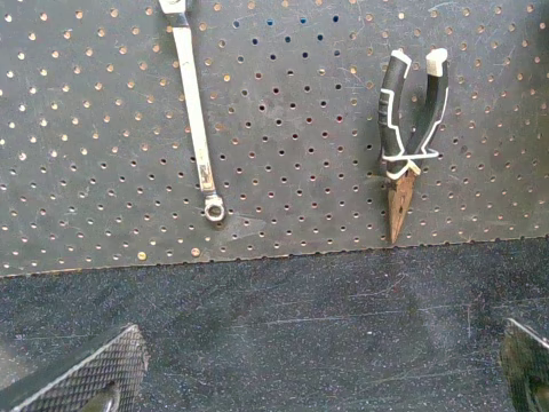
* **fingertip-to-pliers at (403,155) distance:** 23.7 cm
* **fingertip-to-wrench distance:** 27.2 cm
